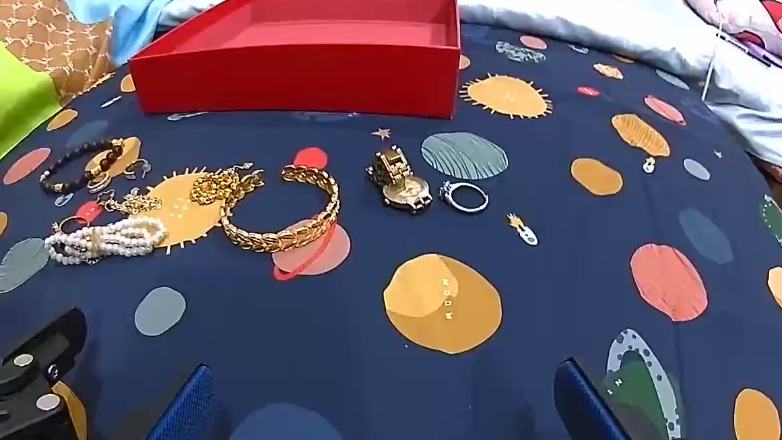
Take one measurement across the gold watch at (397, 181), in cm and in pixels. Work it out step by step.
True span ≈ 3.5 cm
Endpoints: (375, 153), (420, 210)
Span in pixels = sqrt((420 - 375)^2 + (210 - 153)^2) = 73 px
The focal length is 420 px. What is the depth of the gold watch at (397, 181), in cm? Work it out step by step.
Distance = focal length * true span / span in pixels = 420 * 3.5 / 73 = 20.1 cm
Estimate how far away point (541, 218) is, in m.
0.197
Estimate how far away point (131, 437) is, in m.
0.070
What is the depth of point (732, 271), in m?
0.174
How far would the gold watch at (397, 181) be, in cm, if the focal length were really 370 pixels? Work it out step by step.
Distance = focal length * true span / span in pixels = 370 * 3.5 / 73 = 17.7 cm
